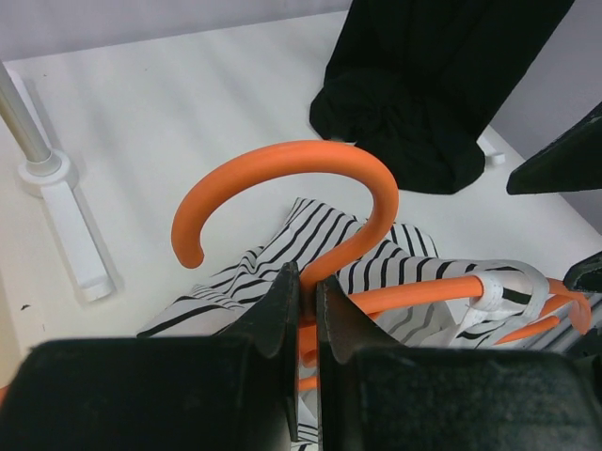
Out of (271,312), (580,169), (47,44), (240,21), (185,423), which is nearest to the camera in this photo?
(185,423)

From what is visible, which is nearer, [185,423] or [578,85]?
[185,423]

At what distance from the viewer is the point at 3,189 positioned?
1.436 feet

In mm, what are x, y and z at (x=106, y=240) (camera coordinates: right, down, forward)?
(-235, 16, 430)

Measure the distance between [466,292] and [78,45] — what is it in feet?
2.257

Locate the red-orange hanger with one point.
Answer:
(311, 156)

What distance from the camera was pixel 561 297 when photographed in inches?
7.87

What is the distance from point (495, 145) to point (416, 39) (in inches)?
9.73

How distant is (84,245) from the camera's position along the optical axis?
0.402 meters

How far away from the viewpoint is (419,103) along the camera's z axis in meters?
0.610

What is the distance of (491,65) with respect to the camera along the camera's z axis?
499 mm

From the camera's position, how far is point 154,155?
1.658ft

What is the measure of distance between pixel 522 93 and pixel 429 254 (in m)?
0.379

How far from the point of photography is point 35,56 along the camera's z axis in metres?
0.561

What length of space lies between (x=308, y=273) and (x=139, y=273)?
1.156 feet

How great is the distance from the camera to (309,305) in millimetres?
100

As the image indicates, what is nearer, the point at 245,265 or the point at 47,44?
the point at 245,265

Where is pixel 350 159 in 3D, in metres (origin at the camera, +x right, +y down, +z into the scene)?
(0.010, -0.015, 0.083)
